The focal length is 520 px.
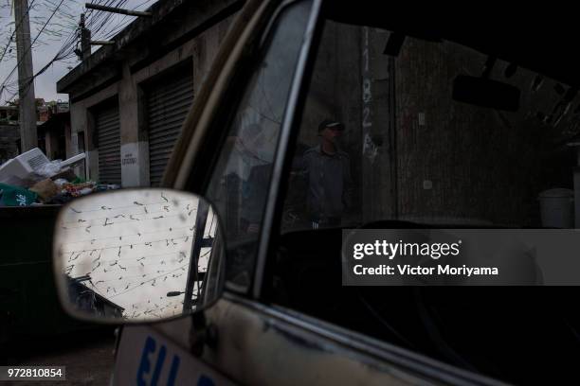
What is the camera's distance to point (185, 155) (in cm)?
116

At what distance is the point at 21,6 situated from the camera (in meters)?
12.5

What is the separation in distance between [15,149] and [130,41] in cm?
3018

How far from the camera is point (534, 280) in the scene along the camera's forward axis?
1.39 meters

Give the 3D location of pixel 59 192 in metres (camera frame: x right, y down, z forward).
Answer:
(-2.42, 0.00, 5.45)

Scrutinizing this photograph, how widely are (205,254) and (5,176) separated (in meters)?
5.32

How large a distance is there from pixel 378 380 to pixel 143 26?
1097 cm

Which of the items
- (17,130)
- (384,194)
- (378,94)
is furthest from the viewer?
(17,130)

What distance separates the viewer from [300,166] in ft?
4.00

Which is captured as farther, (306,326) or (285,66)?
(285,66)

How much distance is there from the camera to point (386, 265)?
135 centimetres

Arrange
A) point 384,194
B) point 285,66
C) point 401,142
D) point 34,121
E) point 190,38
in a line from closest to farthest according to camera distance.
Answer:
point 285,66, point 384,194, point 401,142, point 190,38, point 34,121

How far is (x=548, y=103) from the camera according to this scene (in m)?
1.75

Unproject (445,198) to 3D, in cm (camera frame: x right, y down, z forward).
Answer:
(50, 2, 168)

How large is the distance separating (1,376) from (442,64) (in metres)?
3.87

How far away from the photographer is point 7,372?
3.96 m

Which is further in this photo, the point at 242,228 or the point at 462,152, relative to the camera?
the point at 462,152

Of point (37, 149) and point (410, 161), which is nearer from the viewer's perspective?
point (410, 161)

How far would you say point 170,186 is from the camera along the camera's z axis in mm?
1199

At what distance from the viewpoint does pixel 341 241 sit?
1.41m

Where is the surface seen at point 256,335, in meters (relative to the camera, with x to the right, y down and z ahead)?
(-0.06, 0.24, 0.89)

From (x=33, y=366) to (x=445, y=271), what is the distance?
380cm

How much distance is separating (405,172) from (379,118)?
41cm
